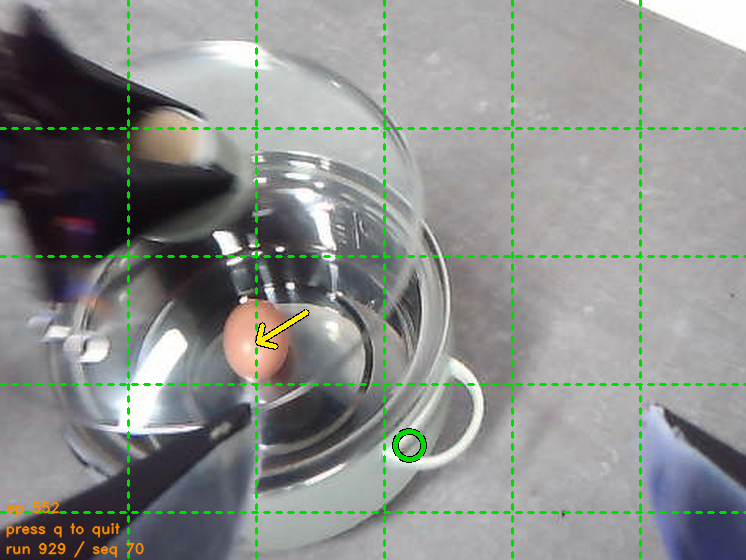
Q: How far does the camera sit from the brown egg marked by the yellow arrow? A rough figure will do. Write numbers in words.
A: Forty-six centimetres.
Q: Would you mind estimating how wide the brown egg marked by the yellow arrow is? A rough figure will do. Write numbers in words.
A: Four centimetres.
